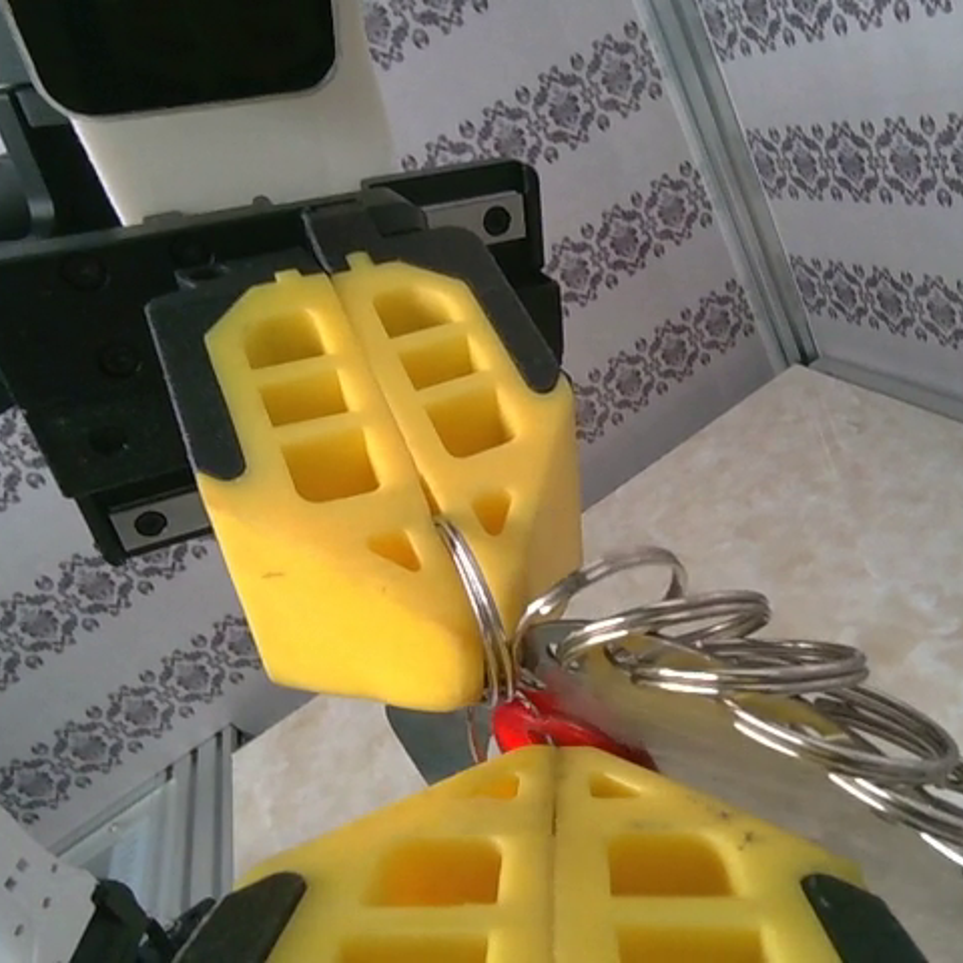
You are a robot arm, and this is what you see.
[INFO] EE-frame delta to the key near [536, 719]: 3 mm to the left, 4 mm up, 8 mm forward
